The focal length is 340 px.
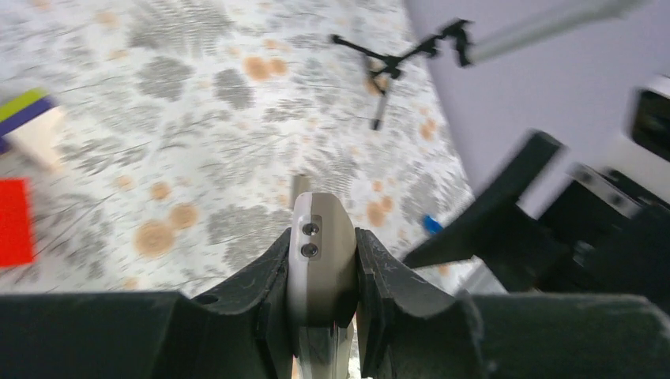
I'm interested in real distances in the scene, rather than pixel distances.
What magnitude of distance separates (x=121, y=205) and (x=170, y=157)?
0.255 ft

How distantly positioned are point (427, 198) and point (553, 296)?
72.7 cm

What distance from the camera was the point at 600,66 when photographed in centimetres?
64.9

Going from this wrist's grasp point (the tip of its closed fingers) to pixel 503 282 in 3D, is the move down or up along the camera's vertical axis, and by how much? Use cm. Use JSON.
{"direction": "down", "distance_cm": 4.4}

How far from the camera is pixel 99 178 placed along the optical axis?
1.161ft

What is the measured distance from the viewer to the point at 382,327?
0.065 m

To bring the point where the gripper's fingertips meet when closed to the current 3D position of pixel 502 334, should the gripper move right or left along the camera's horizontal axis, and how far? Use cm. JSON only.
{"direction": "right", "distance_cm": 1.8}

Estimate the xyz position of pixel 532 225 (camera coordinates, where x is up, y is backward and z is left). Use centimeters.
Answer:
(-2.1, -22.2, -12.9)

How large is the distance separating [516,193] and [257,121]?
0.380m

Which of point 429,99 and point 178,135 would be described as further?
point 429,99

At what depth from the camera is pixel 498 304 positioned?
1.31 inches

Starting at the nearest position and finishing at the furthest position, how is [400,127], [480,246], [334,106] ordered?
1. [480,246]
2. [334,106]
3. [400,127]

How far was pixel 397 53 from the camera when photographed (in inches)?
30.81

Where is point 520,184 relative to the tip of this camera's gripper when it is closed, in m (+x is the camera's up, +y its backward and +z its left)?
(0.024, -0.060, -0.116)

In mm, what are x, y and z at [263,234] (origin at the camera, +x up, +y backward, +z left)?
(-57, -464, 100)

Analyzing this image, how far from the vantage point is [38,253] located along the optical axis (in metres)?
0.310

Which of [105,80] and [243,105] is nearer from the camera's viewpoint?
[105,80]

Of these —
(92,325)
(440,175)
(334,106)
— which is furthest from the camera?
(440,175)

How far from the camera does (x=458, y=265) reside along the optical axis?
0.767 m

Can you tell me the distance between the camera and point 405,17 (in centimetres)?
84.3

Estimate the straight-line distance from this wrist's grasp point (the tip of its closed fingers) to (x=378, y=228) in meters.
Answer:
0.478

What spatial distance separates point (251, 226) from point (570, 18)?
1.649 ft

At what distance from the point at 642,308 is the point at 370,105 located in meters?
0.669

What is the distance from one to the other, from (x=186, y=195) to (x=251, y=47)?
9.99 inches

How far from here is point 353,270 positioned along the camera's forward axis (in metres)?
0.108

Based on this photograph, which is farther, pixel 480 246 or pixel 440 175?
pixel 440 175

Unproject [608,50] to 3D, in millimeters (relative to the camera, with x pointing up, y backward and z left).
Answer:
(268, -634, -514)
